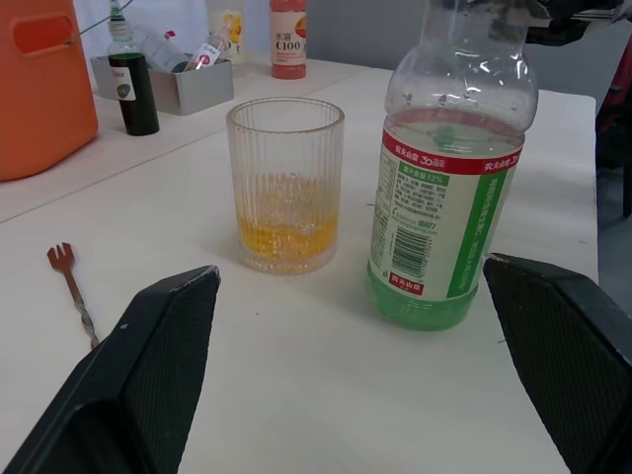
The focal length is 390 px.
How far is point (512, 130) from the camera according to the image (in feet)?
0.536

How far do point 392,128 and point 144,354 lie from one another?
0.150 m

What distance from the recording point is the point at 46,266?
25.0cm

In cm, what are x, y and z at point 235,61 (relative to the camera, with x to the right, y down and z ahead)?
(-13.9, -30.0, 66.3)

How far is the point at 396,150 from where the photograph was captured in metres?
0.180

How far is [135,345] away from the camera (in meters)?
0.063

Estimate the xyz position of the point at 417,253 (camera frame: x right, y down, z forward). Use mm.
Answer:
(50, 8, 193)

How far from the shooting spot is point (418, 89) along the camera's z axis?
0.549 feet

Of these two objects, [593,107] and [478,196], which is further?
[593,107]

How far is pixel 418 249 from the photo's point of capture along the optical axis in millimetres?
192

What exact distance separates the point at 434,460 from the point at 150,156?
37.5 cm

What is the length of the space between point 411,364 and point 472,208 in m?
0.080

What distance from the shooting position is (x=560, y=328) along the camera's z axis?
70 millimetres

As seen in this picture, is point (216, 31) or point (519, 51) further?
point (216, 31)

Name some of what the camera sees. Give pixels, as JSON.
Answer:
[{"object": "ribbed glass", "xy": [286, 188]}]

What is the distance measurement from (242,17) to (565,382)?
725 mm

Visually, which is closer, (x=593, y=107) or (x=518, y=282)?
(x=518, y=282)

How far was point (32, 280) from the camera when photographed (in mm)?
238
